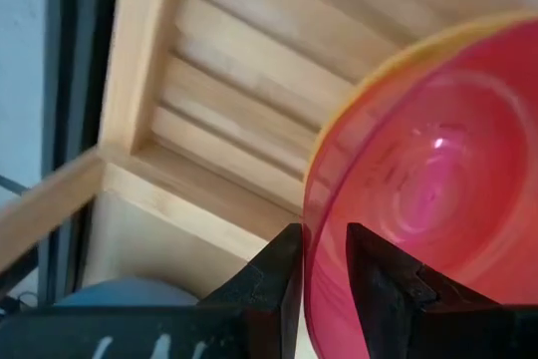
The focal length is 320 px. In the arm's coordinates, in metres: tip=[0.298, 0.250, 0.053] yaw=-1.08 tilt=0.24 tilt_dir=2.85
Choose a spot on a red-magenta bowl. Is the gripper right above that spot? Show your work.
Red-magenta bowl: pixel (458, 179)
Going straight down, the gripper lands at: (336, 199)
Offset right in the picture ≈ 0.050 m
Offset up in the picture ≈ 0.005 m
Picture right, in the arm's axes = (cos(yaw), sin(yaw)) = (cos(-1.08), sin(-1.08)) = (0.471, -0.882)
Picture up, in the arm's axes = (-sin(yaw), cos(yaw)) = (0.882, 0.471)
Move = offset right × picture right + offset up × picture up = 0.050 × (0.471, -0.882) + 0.005 × (0.882, 0.471) = (0.028, -0.042) m
Goal = tip + move = (0.298, 0.250) + (0.028, -0.042) = (0.326, 0.208) m
Length of the move = √(0.028² + (-0.042)²) = 0.050 m
Lined up (within 0.02 m)? 0.050 ≥ 0.02, so no
